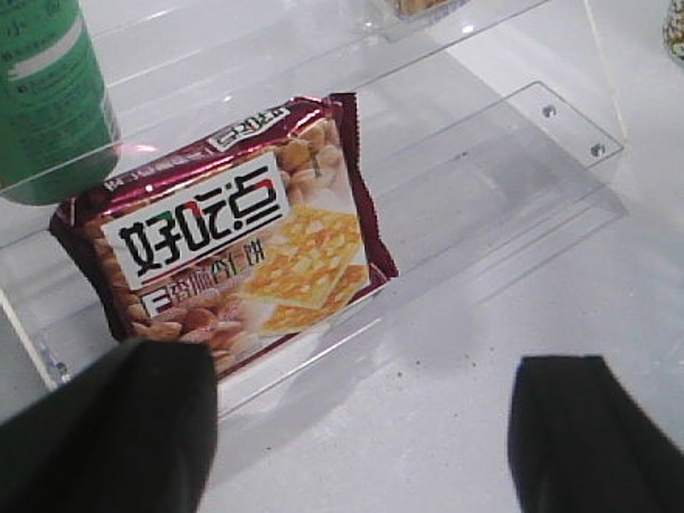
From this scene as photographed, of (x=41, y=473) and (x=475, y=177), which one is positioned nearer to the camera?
(x=41, y=473)

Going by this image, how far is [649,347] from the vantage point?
0.416 meters

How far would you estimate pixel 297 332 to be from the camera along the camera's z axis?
1.309ft

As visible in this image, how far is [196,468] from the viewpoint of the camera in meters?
0.106

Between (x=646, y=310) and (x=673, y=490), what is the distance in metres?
0.375

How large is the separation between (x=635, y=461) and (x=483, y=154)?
0.434 metres

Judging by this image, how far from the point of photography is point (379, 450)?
383mm

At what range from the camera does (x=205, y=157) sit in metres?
0.338

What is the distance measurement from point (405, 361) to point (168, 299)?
137 mm

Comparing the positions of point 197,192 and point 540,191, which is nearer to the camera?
point 197,192

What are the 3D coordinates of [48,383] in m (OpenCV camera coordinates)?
(-0.127, 0.055, 0.340)

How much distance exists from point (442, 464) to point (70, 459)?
31.4cm

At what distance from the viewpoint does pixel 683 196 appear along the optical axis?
0.481 metres

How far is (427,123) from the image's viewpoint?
52.6 centimetres

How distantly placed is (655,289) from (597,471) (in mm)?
386

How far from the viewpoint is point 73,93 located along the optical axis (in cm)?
31.9

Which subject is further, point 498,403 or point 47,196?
point 498,403

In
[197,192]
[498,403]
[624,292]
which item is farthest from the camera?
[624,292]

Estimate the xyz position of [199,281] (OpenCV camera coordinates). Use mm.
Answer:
(-64, 11, 348)

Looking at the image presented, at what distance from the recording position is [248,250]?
0.355 metres

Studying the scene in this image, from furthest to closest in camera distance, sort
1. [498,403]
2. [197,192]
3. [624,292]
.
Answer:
[624,292] → [498,403] → [197,192]

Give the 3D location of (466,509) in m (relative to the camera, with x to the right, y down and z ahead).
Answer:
(0.059, 0.120, 0.365)

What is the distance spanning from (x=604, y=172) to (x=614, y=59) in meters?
0.122
